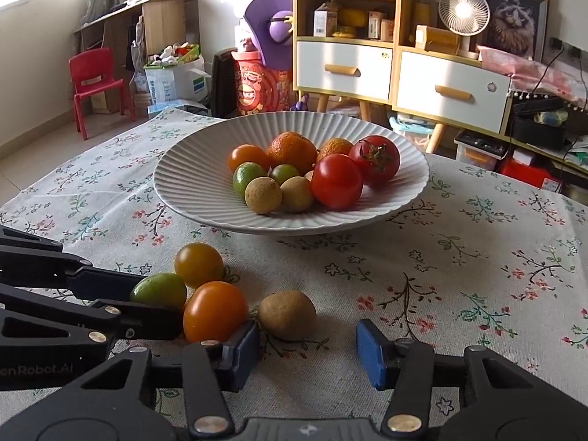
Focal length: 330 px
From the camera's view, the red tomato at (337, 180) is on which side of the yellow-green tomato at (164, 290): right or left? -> right
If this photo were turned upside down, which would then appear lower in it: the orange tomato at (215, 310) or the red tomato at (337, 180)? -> the red tomato
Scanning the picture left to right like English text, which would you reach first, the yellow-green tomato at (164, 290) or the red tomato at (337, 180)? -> the yellow-green tomato
